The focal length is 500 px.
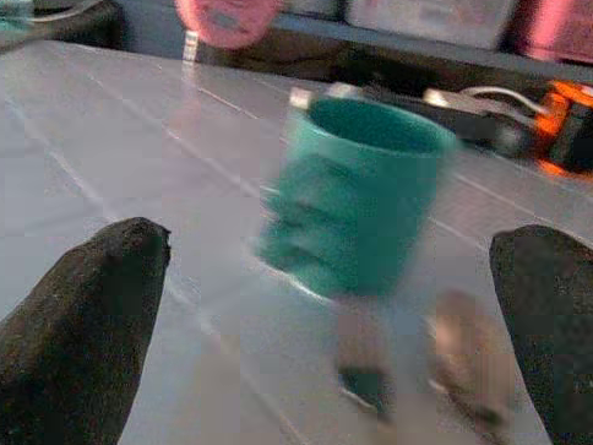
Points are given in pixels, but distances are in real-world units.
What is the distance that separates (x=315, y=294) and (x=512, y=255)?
0.179m

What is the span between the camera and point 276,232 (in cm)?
22.3

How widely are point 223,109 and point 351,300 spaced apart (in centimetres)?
32.9

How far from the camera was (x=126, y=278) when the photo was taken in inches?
3.10

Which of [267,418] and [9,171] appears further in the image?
[9,171]

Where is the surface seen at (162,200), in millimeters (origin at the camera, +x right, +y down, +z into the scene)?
(-90, -15, 327)

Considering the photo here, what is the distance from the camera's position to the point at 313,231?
233mm

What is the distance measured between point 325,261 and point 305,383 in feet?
0.193

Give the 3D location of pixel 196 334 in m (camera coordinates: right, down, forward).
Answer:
(-0.046, 0.051, 0.228)

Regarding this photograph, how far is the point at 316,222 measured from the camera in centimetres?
22.9

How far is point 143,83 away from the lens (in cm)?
56.0

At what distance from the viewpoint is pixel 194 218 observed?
1.032 feet

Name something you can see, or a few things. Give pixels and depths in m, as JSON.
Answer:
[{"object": "teal cup", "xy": [354, 191], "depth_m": 0.222}]

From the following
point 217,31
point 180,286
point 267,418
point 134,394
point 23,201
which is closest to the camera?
point 134,394

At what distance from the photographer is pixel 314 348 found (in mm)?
233

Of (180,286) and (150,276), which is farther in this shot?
(180,286)

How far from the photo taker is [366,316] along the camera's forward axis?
0.252m

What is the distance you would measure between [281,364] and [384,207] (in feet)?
0.275
